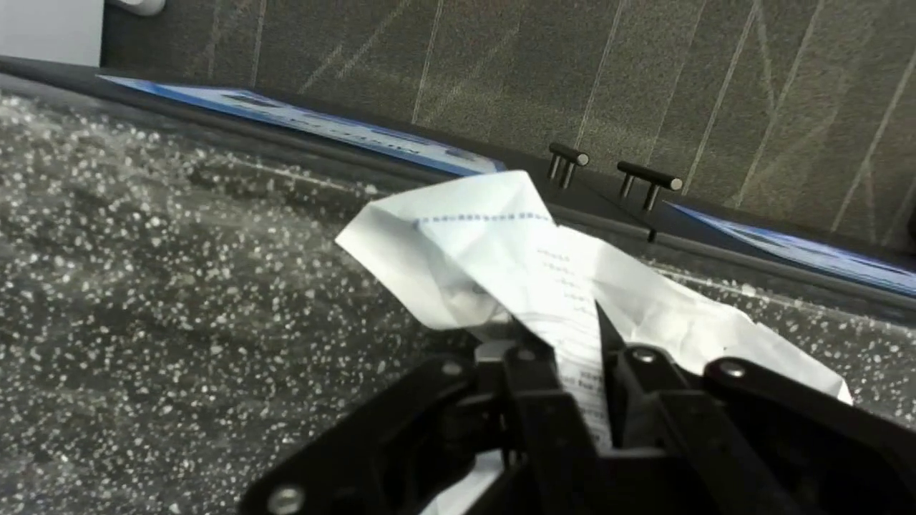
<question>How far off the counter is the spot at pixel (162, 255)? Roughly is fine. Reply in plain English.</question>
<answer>It's 0 cm up.</answer>
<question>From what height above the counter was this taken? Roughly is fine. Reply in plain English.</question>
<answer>It's 16 cm up.</answer>
